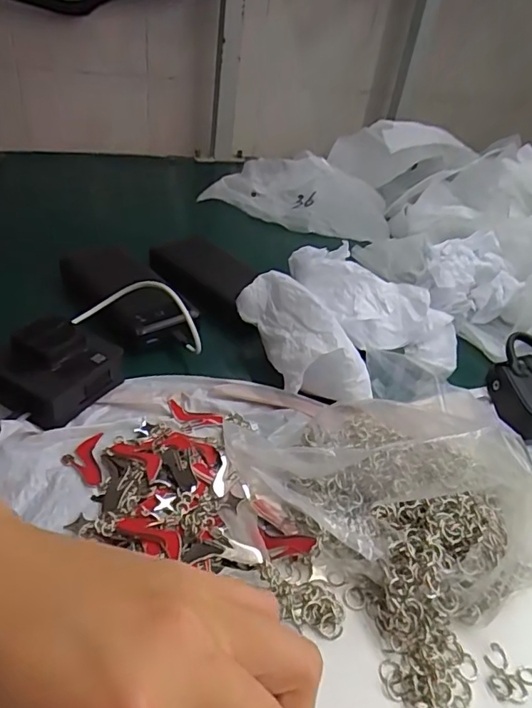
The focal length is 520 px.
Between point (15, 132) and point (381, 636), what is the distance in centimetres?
103.8

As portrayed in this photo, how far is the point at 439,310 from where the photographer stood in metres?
0.49

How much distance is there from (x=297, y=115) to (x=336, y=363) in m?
0.76

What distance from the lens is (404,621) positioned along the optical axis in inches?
11.14

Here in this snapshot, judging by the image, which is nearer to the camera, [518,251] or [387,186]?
[518,251]

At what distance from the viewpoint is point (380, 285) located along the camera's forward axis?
1.580ft

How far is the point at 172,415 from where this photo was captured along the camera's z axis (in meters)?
0.40

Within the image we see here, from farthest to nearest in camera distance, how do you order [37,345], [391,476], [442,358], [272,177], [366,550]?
1. [272,177]
2. [442,358]
3. [37,345]
4. [391,476]
5. [366,550]

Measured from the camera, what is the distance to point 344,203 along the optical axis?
71.3cm

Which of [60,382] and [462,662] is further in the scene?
[60,382]

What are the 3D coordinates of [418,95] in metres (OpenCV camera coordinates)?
(0.277, -0.468, 0.941)

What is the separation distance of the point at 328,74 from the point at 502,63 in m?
0.38

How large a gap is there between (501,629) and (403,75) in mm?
921

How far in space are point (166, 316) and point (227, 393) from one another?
99mm

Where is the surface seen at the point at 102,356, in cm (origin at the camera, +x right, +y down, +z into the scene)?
(-12.6, 0.2, 40.2)

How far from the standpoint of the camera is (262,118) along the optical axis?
0.93 metres

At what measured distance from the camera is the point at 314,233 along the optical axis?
27.52 inches

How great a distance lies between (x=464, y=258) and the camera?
1.664 feet

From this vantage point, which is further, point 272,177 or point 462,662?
point 272,177

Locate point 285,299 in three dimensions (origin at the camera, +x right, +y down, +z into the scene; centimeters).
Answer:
(1.7, -4.7, 44.6)

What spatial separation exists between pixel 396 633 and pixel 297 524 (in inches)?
3.27

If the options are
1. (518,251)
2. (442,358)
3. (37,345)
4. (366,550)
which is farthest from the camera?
(518,251)

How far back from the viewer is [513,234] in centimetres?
61.2
